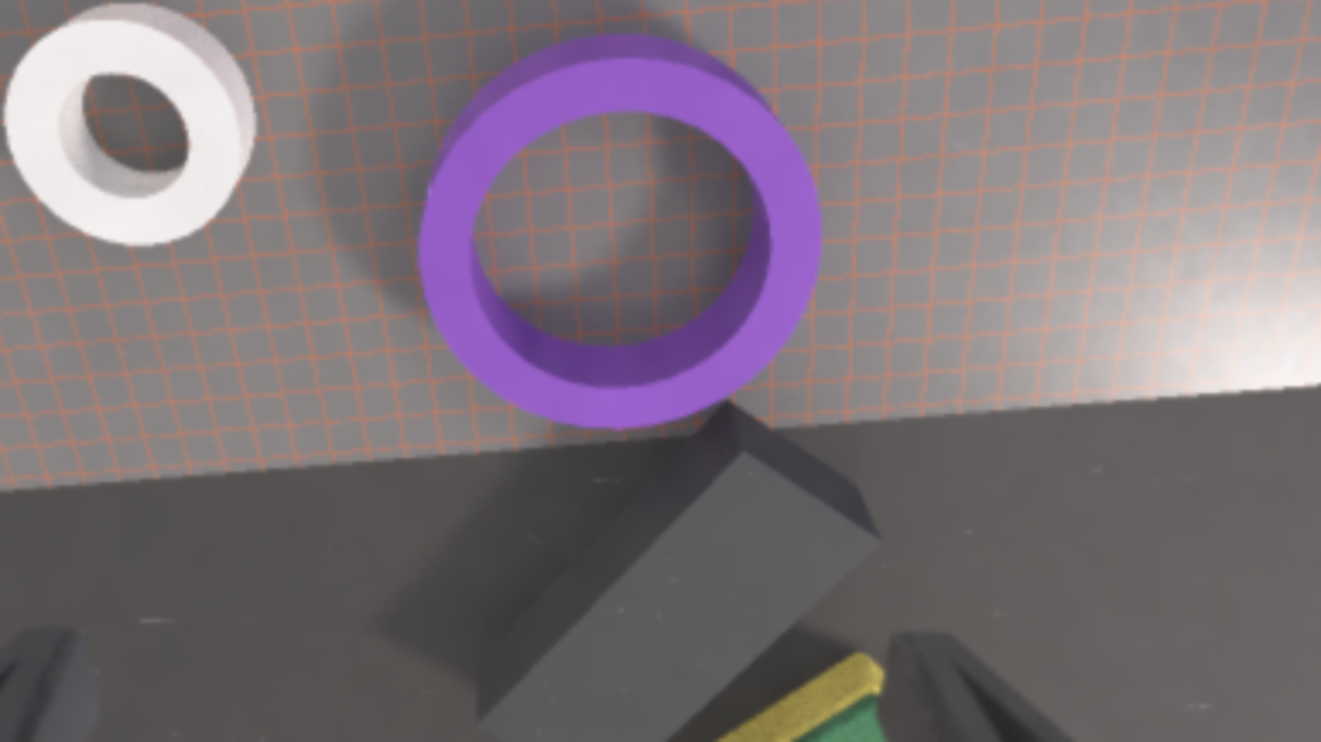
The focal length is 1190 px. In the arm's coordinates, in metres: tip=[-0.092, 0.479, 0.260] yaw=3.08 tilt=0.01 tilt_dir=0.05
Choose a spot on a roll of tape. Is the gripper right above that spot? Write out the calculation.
Roll of tape: at (679, 353)
Where the gripper would land: (503, 9)
Error right in the picture ≈ 0.049 m
Error up in the picture ≈ -0.089 m
Picture right, in the arm's axes = (cos(yaw), sin(yaw)) = (cos(3.08), sin(3.08)) = (-0.998, 0.062)
Picture up, in the arm's axes = (-sin(yaw), cos(yaw)) = (-0.062, -0.998)
Move = error right × picture right + error up × picture up = 0.049 × (-0.998, 0.062) + (-0.089) × (-0.062, -0.998) = (-0.043, 0.092) m
Target = tip + move = (-0.092, 0.479) + (-0.043, 0.092) = (-0.135, 0.571) m
Distance to move = √((-0.043)² + 0.092²) = 0.102 m
Lined up (within 0.02 m)? 0.102 ≥ 0.02, so no
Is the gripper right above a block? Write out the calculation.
Block: at (672, 600)
Where the gripper would land: (503, 9)
Error right in the picture ≈ 0.051 m
Error up in the picture ≈ -0.163 m
Picture right, in the arm's axes = (cos(yaw), sin(yaw)) = (cos(3.08), sin(3.08)) = (-0.998, 0.062)
Picture up, in the arm's axes = (-sin(yaw), cos(yaw)) = (-0.062, -0.998)
Move = error right × picture right + error up × picture up = 0.051 × (-0.998, 0.062) + (-0.163) × (-0.062, -0.998) = (-0.041, 0.166) m
Target = tip + move = (-0.092, 0.479) + (-0.041, 0.166) = (-0.133, 0.645) m
Distance to move = √((-0.041)² + 0.166²) = 0.171 m
Lined up (within 0.02 m)? 0.171 ≥ 0.02, so no
